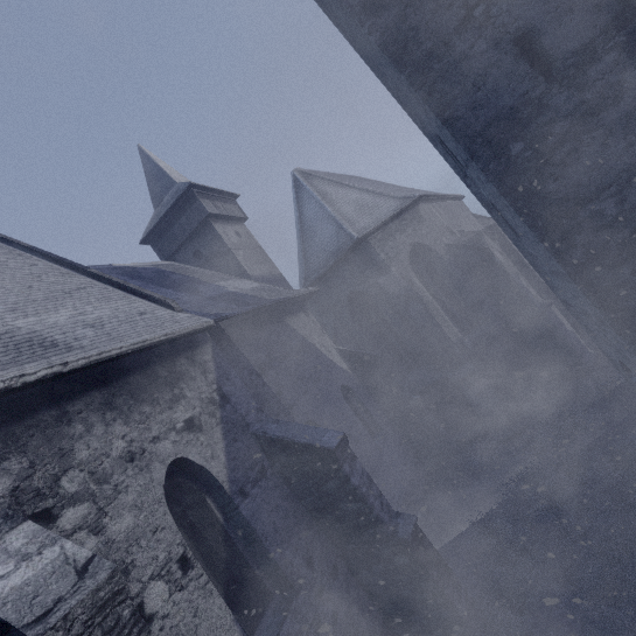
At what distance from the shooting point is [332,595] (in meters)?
6.06

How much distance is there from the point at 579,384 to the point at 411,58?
34.4ft

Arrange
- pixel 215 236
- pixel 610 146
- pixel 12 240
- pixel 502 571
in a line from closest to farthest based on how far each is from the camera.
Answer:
pixel 610 146 → pixel 502 571 → pixel 12 240 → pixel 215 236

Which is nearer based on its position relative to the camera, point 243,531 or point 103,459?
point 103,459

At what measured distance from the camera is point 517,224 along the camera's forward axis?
6.58 metres

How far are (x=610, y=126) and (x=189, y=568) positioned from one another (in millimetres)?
8096

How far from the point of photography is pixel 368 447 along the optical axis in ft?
34.9

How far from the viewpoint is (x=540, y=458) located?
9608 millimetres

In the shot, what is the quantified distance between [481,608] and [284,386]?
558 cm

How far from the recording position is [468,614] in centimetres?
618

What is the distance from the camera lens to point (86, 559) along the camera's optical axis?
3.09m

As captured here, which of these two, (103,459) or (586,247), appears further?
(586,247)

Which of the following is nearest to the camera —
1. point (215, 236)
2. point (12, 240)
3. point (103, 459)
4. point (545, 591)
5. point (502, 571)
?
point (103, 459)

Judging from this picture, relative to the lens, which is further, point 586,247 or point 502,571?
point 502,571

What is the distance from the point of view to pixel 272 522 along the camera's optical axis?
6.02 metres

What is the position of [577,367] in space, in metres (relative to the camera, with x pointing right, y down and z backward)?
(7.92, 1.52, -11.95)

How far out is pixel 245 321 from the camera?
9.65 m

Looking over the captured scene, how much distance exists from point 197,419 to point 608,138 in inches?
289

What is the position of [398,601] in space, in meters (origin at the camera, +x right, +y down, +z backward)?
(1.36, 4.86, -6.43)

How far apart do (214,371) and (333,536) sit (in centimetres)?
368

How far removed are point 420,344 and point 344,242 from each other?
434cm

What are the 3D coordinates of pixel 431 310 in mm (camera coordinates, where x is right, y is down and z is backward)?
(3685, -220, -12550)

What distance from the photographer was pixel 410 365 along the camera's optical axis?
1351 cm
